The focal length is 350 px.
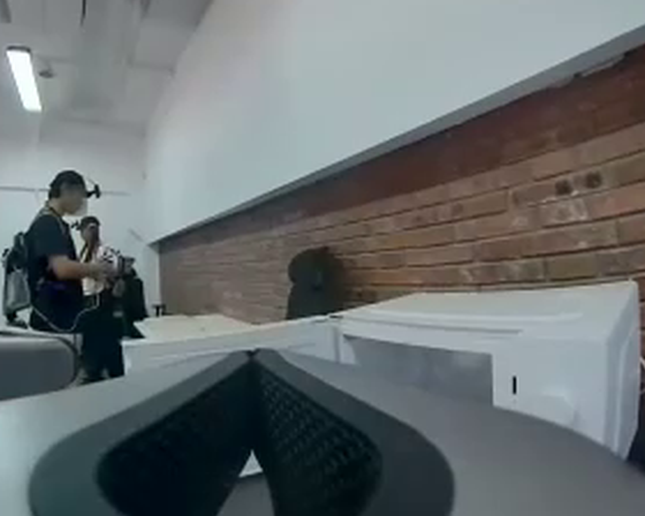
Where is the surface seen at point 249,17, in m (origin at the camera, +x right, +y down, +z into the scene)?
(-0.368, -1.323, 1.593)

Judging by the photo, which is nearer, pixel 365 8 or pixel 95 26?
pixel 365 8

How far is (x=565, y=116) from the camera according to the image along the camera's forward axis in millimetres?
696

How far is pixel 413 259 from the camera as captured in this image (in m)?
1.114

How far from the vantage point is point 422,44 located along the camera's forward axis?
814 mm

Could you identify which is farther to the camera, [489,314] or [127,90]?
[127,90]

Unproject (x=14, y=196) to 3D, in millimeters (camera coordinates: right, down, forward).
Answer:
(-3932, -618, 3383)

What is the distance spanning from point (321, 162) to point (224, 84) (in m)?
1.173

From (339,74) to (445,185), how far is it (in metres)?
0.519

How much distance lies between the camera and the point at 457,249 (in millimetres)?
984

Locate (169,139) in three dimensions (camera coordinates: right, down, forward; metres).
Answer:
(-1.561, -1.189, 3.175)

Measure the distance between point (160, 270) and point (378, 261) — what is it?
401.2 cm

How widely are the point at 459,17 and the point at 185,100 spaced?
2.609 m

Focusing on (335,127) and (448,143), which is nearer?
(448,143)

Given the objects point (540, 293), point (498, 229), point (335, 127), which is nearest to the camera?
point (540, 293)

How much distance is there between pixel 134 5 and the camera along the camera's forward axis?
2.119m

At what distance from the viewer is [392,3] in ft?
2.823

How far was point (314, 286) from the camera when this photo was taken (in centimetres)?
137.6

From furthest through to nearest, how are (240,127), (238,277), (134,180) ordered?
(134,180)
(238,277)
(240,127)

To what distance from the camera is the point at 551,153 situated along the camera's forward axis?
74.2 centimetres

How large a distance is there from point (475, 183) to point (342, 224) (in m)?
0.579

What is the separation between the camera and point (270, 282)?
188.4cm

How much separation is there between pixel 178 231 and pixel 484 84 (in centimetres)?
284.0
